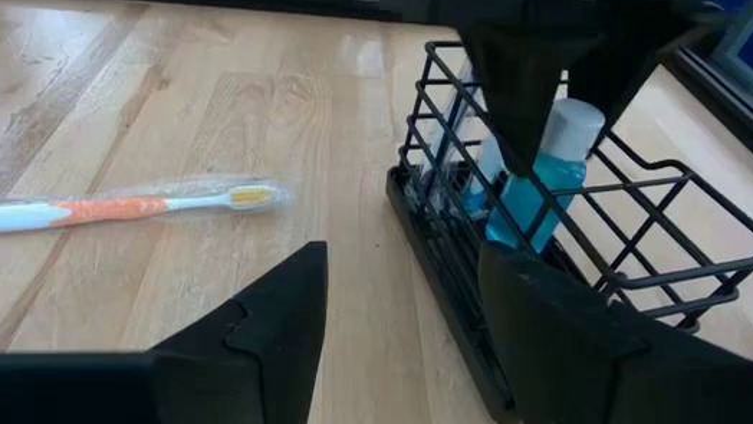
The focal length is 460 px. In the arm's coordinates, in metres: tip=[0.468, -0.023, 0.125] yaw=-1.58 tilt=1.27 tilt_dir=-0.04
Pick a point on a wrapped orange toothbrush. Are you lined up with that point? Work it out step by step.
Wrapped orange toothbrush: pixel (98, 210)
Going straight down, the gripper lands: below the image
Offset right in the image ≈ -0.147 m
Offset up in the image ≈ 0.117 m
Image right, in the arm's axes = (cos(yaw), sin(yaw)) = (cos(-1.58), sin(-1.58)) = (-0.009, -1.000)
Image up, in the arm's axes = (-sin(yaw), cos(yaw)) = (1.000, -0.009)
Move = offset right × image right + offset up × image up = -0.147 × (-0.009, -1.000) + 0.117 × (1.000, -0.009) = (0.118, 0.146) m
New position = tip + move = (0.468, -0.023) + (0.118, 0.146) = (0.586, 0.123) m
Length of the move = √(0.118² + 0.146²) = 0.188 m
Lined up (within 0.02 m)? 0.188 ≥ 0.02, so no
